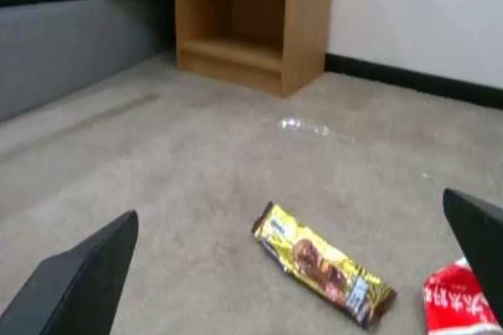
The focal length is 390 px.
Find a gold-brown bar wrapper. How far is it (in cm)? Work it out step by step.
Location: (322, 264)
Edge pixels: (256, 219), (384, 312)
Span in pixels = √((384 - 256)² + (312 - 219)²) = 158 px
Real span ≈ 20.4 cm
Depth = focal length × real span / span in pixels = 390 × 20.4 / 158 = 50.4 cm
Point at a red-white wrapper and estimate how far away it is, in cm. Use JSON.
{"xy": [460, 305], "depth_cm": 45.7}
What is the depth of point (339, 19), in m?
1.281
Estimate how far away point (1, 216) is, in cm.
58.2
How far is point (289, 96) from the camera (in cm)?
110.6
